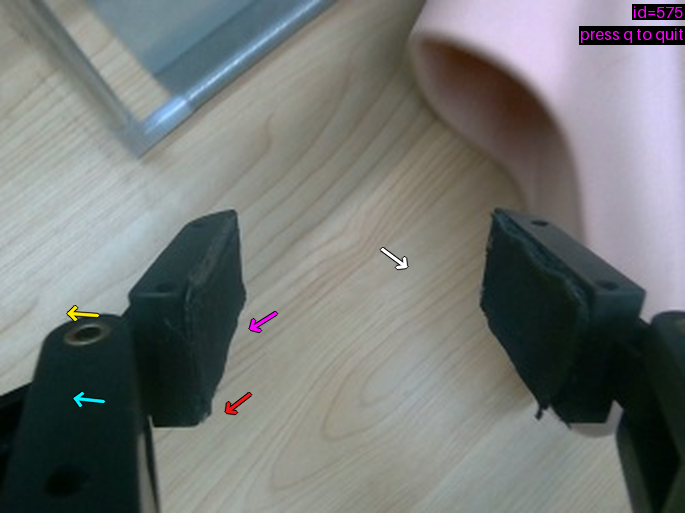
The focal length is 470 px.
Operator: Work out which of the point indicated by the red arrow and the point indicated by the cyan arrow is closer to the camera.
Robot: The point indicated by the cyan arrow.
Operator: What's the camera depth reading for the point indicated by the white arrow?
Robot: 21.6 centimetres.
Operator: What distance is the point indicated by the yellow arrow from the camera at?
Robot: 20.3 centimetres.
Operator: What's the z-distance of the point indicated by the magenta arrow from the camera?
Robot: 20.7 centimetres.
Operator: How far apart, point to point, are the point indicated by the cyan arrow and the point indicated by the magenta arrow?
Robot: 14.8 centimetres.
